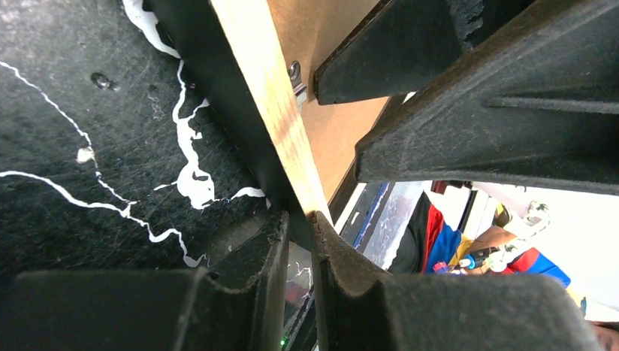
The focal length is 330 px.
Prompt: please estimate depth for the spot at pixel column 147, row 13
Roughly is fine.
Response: 7 cm

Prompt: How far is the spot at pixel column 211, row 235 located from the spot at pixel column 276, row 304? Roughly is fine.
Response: 4 cm

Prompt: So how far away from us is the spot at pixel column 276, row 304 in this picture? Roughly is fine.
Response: 9 cm

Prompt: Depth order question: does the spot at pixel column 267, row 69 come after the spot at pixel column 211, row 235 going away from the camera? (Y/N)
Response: N

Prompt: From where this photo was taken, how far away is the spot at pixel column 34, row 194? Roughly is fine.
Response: 6 cm

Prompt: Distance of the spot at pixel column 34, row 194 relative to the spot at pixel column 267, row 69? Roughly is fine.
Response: 6 cm

